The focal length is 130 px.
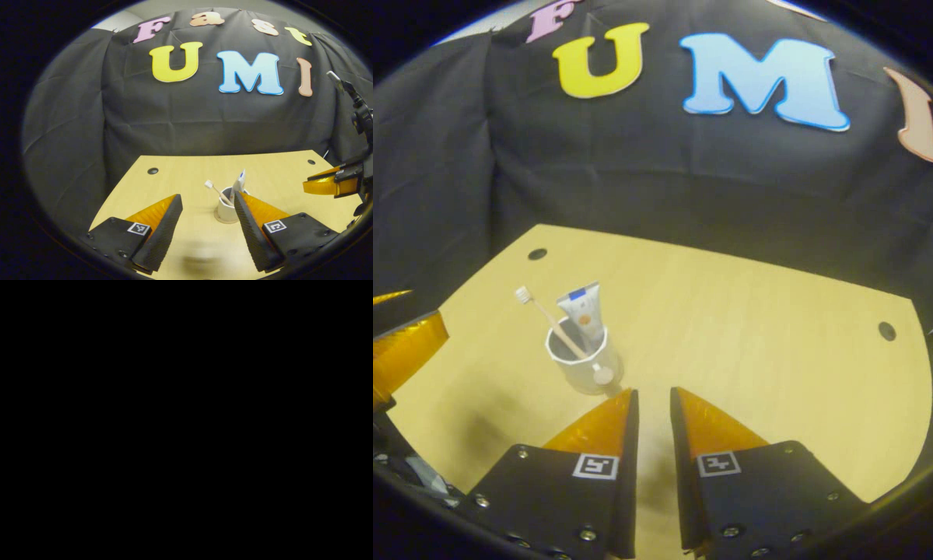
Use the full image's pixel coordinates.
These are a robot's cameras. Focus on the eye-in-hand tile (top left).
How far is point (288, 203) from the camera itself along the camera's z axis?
275 mm

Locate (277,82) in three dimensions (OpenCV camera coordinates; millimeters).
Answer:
(553, -427, 539)

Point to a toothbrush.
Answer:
[210, 185]

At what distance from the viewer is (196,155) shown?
825 millimetres

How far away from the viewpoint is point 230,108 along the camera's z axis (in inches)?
27.06

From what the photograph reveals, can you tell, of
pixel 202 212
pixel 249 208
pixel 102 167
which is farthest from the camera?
pixel 102 167

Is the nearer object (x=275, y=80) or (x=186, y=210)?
(x=186, y=210)

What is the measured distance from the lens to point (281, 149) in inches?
26.92

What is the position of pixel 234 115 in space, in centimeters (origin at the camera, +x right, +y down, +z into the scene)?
(28.6, -17.0, 69.5)

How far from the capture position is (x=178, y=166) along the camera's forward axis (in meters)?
0.60

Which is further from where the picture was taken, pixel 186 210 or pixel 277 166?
pixel 277 166

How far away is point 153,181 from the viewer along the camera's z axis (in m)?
0.50

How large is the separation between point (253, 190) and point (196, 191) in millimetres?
225

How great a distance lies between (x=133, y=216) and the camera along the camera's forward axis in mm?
88

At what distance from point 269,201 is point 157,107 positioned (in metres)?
0.83

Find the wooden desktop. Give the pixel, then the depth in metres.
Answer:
[183,178], 0.513 metres

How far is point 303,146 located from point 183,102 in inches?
38.32

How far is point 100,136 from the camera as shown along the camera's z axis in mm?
771

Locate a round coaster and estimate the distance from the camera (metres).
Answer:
(222, 221), 0.290 metres

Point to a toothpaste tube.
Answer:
(238, 181)

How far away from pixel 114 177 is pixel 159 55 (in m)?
1.14
